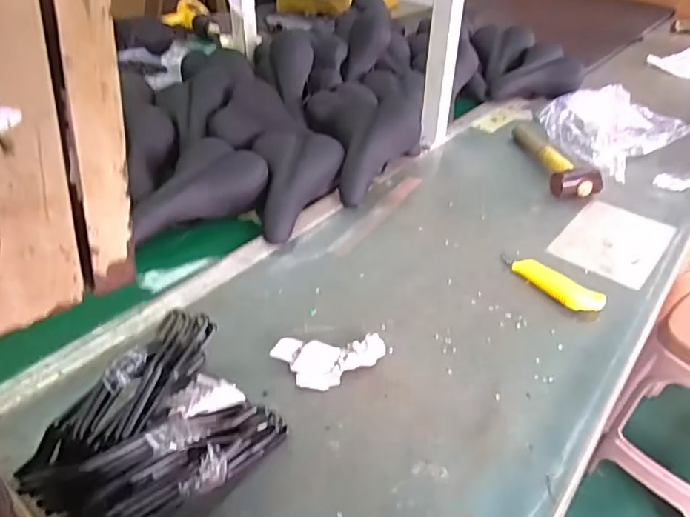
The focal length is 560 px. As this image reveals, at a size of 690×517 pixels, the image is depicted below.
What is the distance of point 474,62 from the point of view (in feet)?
4.451

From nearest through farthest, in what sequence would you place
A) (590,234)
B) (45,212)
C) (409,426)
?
(45,212) → (409,426) → (590,234)

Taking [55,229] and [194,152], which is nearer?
[55,229]

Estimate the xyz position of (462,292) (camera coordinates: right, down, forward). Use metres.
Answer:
(0.165, 0.048, 0.779)

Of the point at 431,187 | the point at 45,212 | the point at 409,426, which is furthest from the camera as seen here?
the point at 431,187

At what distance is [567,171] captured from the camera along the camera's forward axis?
0.977 metres

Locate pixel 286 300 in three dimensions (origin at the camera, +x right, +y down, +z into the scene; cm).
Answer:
(-7.7, 5.6, 75.6)

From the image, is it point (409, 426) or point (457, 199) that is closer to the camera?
point (409, 426)

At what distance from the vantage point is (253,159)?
0.919 m

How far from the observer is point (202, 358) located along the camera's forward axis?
679 mm

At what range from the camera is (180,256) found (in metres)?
0.931

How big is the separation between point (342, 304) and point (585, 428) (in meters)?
0.335

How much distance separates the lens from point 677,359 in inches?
44.99

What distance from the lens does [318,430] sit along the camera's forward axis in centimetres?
59.5

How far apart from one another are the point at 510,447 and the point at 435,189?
54.0 centimetres

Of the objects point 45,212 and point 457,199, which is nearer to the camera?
point 45,212

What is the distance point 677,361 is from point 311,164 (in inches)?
34.26

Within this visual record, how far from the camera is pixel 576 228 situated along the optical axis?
0.918 metres

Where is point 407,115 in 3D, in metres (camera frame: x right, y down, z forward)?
(0.118, -0.270, 1.055)

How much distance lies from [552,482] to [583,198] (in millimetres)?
589

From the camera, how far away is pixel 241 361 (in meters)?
0.664

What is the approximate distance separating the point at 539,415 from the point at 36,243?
562mm

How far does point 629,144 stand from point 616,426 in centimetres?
65.4
